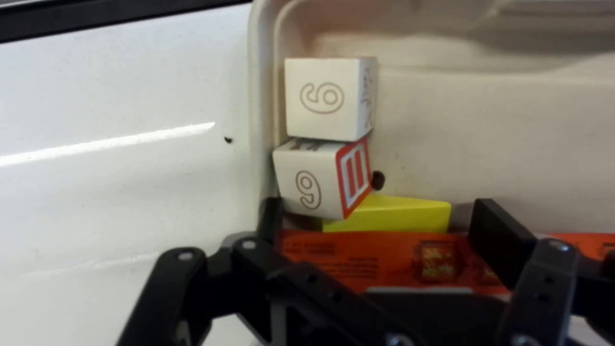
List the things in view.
Two white blocks, yellow item, orange-red packet, pale bin, black gripper
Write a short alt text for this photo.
A black gripper reaches into a pale bin holding two white blocks, a yellow item and an orange-red packet.
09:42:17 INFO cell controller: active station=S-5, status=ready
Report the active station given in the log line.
The active station is S-5.
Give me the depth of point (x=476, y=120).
15.4 centimeters
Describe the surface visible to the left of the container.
A shiny white surface
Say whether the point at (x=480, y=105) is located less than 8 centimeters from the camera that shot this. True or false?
False
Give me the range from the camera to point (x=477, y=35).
14.4 centimeters
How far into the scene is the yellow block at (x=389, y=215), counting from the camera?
15.7 centimeters
